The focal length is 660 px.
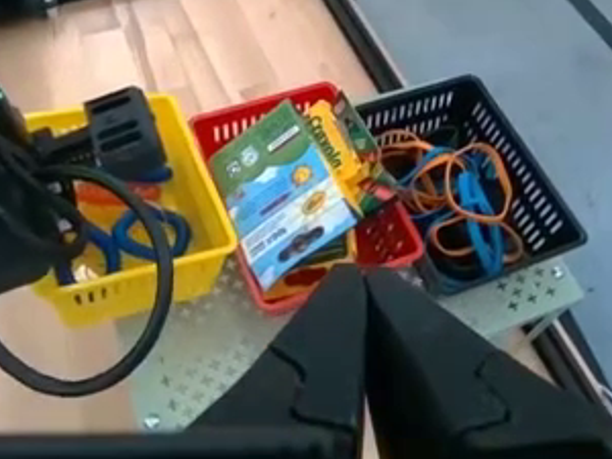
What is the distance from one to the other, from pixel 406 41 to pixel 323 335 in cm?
202.6

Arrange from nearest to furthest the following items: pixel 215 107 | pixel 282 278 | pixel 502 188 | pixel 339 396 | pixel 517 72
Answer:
pixel 339 396 < pixel 282 278 < pixel 502 188 < pixel 215 107 < pixel 517 72

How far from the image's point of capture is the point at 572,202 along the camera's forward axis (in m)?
1.754

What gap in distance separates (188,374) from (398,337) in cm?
36.3

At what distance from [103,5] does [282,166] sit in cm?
45.9

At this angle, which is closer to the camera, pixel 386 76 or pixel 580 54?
pixel 386 76

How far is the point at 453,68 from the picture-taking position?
6.420 ft

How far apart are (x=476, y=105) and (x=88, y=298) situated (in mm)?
313

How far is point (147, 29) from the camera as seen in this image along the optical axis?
74.5cm

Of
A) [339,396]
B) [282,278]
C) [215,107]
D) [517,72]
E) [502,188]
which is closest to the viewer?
[339,396]

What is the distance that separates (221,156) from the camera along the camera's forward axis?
456 millimetres

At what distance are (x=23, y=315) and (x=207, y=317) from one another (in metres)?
0.219

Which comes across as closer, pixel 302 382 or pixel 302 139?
pixel 302 382

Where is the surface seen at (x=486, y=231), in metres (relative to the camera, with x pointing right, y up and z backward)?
(0.127, -0.001, -0.467)

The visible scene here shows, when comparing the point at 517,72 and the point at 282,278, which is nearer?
the point at 282,278

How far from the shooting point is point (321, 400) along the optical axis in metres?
0.064

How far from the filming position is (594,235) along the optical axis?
1.705 meters

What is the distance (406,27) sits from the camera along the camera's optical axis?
6.639 ft

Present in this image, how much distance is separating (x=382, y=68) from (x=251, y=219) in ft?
1.240

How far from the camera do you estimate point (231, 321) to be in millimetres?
446

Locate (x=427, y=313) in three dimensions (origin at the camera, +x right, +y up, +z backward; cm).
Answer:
(1.6, -1.1, -8.6)

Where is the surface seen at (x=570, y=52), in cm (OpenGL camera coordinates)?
(82.6, 55.5, -203.4)

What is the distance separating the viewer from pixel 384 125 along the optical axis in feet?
1.621
